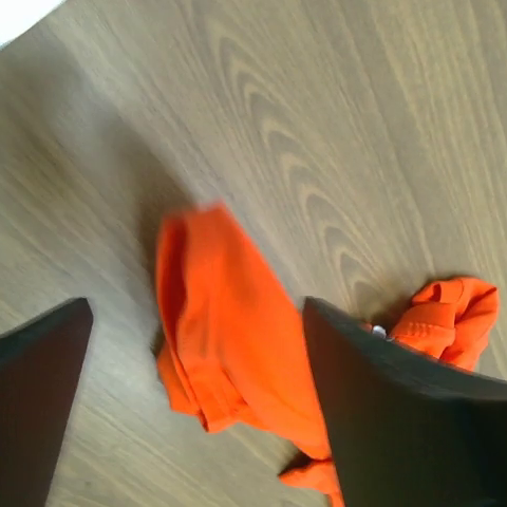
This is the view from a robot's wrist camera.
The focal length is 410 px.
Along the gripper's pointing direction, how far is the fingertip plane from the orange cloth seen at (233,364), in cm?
1
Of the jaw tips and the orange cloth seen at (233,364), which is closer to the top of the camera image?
the jaw tips
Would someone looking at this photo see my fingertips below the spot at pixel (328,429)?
no
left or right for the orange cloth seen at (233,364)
right
